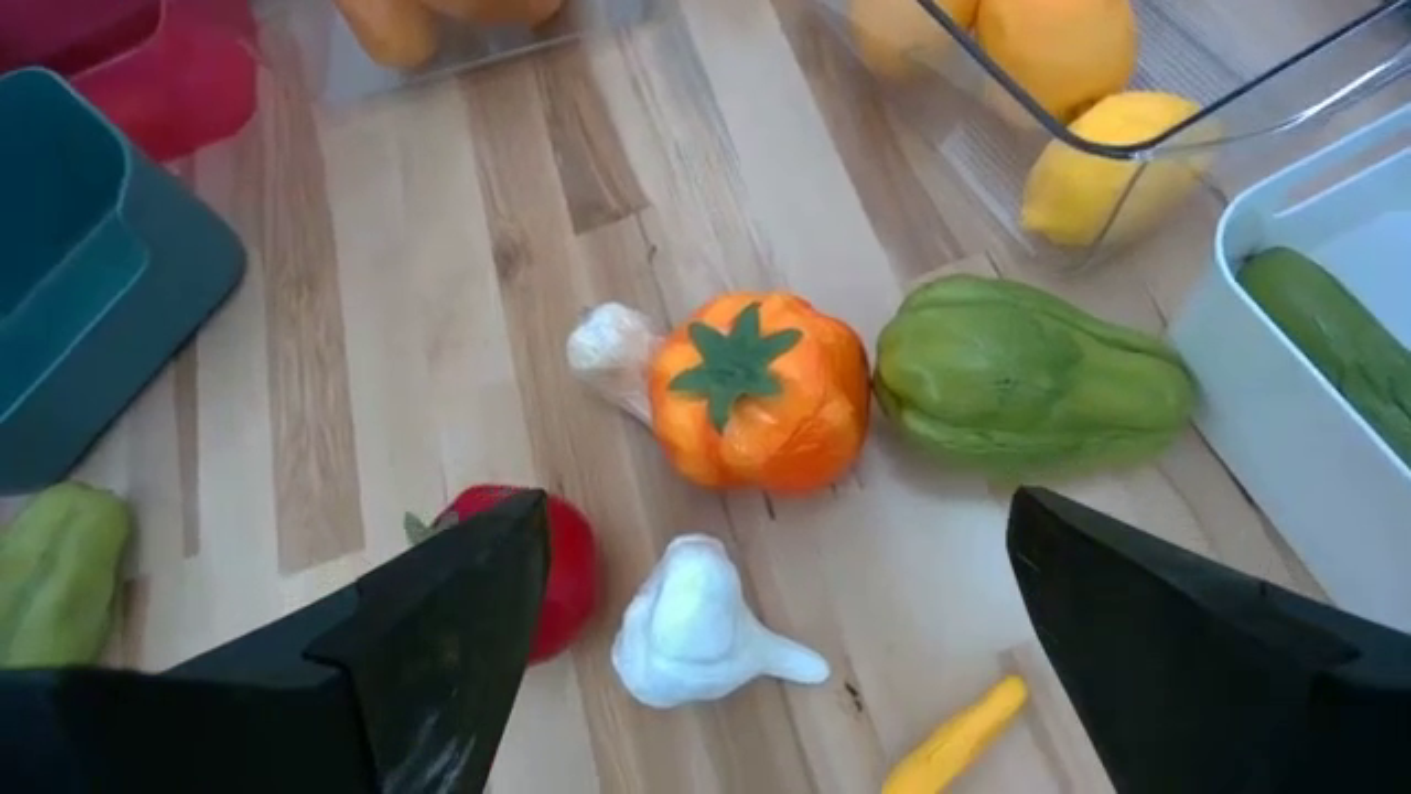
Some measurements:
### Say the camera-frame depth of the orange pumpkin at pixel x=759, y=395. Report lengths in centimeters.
23.6

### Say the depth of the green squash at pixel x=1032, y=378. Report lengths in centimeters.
22.7

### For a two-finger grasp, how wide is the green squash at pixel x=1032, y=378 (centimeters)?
6.2

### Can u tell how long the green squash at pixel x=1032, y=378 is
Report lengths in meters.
0.100

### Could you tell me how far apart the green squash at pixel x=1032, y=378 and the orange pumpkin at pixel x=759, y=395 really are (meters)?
0.087

